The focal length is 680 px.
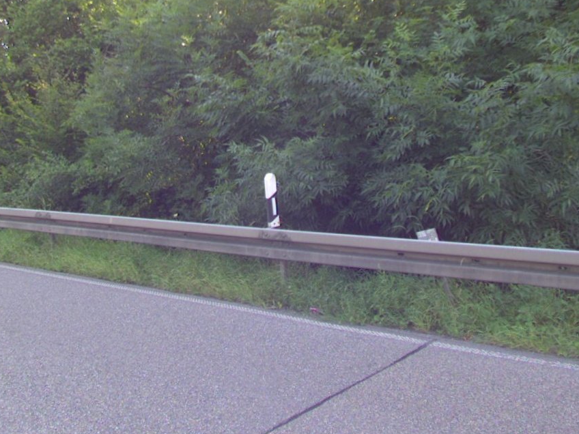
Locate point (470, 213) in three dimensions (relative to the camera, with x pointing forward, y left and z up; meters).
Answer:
(7.07, -1.74, 0.05)

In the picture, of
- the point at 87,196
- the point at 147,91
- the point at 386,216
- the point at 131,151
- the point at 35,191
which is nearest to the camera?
the point at 386,216

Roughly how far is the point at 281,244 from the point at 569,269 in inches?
104

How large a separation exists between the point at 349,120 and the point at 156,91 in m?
4.55

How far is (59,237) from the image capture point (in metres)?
9.42

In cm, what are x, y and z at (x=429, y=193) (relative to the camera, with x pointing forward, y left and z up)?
(699, -135, 24)

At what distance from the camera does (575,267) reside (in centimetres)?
576

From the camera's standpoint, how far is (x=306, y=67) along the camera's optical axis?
8.05m

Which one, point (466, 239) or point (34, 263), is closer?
point (466, 239)

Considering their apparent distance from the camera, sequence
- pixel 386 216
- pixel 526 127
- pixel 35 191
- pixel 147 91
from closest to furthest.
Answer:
pixel 526 127
pixel 386 216
pixel 147 91
pixel 35 191

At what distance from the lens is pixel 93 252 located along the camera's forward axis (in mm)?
8979

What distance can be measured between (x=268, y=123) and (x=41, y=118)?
7.24m

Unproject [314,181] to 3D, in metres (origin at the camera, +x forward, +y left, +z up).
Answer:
(7.44, -0.25, 0.37)

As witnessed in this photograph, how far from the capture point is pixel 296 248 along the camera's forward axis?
705cm

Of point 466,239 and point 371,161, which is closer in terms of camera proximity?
point 466,239

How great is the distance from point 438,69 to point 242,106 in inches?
99.8

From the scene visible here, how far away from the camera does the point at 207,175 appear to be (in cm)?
1216

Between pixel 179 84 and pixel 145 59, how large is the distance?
1957 mm

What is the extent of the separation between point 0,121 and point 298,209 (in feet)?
32.8

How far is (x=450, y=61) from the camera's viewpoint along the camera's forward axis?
27.8ft

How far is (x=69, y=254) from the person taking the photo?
903 centimetres

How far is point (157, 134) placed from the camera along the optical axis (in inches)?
421

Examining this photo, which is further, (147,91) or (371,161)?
(147,91)
